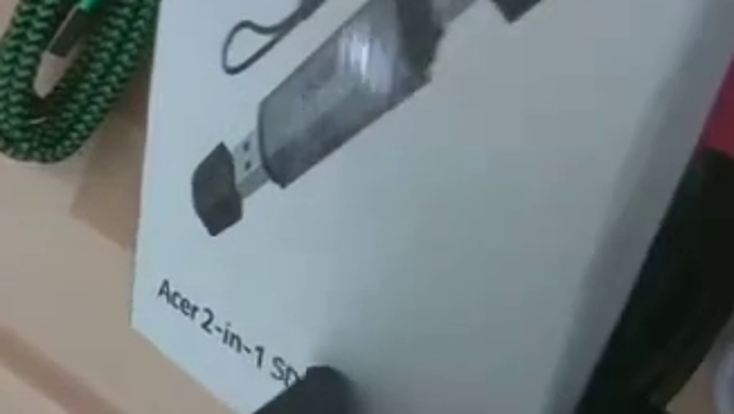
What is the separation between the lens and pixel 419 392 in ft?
0.297

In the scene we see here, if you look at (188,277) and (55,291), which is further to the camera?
(55,291)

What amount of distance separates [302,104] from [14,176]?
9.7cm

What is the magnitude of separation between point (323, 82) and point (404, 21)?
0.014m

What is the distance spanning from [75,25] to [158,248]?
0.157 feet

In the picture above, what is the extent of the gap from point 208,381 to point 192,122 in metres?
0.041

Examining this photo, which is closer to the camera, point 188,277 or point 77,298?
point 188,277

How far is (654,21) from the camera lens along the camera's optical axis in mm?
70

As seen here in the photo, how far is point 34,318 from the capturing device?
16.6cm

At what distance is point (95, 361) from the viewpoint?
16.2 centimetres

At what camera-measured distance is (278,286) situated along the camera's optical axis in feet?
0.341

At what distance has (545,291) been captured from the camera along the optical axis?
79 mm

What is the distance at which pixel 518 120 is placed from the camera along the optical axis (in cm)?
7.9

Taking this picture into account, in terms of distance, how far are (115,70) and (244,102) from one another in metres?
0.048

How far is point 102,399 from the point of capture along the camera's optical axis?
163 millimetres

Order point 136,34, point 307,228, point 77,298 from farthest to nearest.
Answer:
point 77,298, point 136,34, point 307,228

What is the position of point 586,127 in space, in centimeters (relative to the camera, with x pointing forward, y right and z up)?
(7.5, 2.2, 0.8)

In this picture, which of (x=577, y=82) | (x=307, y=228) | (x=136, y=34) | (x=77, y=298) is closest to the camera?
(x=577, y=82)

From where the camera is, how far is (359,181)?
3.65 inches

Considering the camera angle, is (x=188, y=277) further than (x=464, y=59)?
Yes

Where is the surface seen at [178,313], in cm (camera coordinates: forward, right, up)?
(11.9, -3.1, -1.8)

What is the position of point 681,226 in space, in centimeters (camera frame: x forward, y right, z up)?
(10.2, 4.4, -0.3)

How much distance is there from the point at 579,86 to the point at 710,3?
1.4cm
